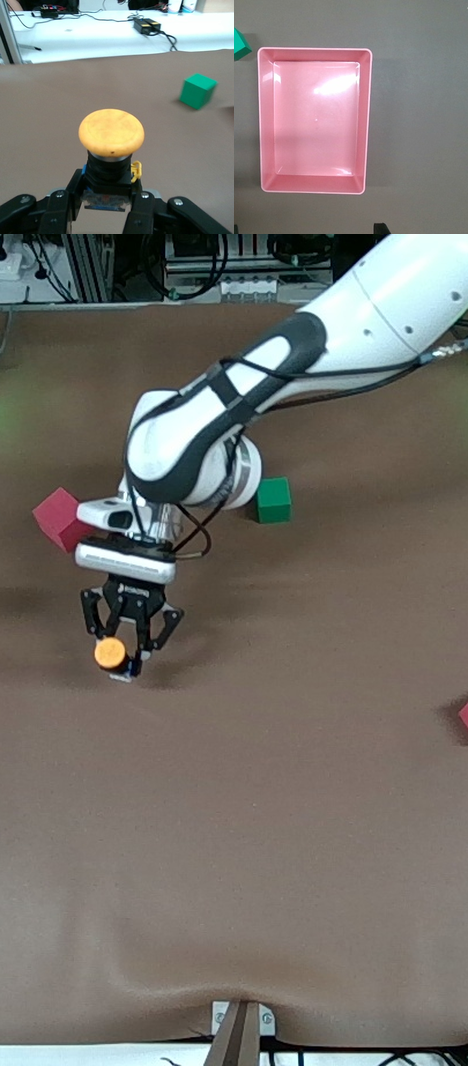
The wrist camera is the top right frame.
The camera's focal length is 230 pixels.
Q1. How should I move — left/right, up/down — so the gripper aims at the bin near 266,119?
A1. left 11.6 cm and up 7.3 cm

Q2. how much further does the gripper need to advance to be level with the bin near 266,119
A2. 39.4 cm

